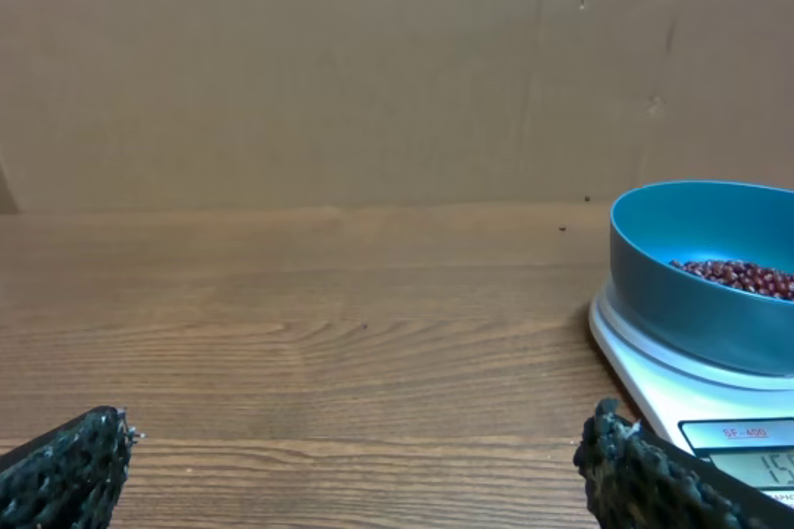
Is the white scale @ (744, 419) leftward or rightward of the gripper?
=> Right.
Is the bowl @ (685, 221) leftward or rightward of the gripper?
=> Right.
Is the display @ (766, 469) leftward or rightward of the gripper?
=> Right.
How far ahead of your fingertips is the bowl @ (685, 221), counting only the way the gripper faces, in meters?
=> ~0.279m.
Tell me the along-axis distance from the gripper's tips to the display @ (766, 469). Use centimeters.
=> ~10.5cm.
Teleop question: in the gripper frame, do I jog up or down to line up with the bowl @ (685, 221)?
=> Down.
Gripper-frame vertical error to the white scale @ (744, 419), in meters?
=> Down 0.125m.
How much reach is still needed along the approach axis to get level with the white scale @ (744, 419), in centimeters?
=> ~13.4cm.
